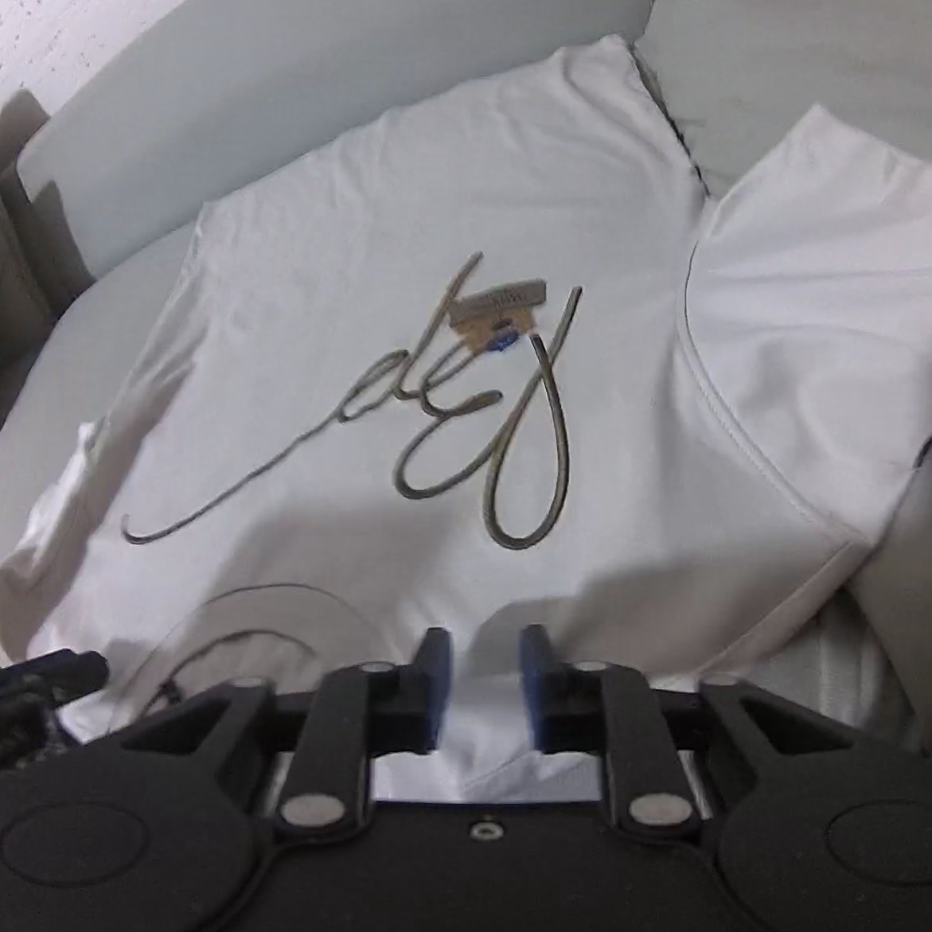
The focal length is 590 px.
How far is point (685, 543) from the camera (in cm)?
17.8
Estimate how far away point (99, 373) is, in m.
0.46
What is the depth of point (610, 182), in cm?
30.5
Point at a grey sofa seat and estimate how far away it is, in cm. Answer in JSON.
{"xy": [79, 333], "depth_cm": 56.4}
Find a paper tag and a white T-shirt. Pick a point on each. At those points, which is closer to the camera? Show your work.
Paper tag: at (497, 309), depth ≈ 27.3 cm
White T-shirt: at (397, 268), depth ≈ 33.1 cm
Comparison: 27.3 < 33.1
Closer to the camera: paper tag
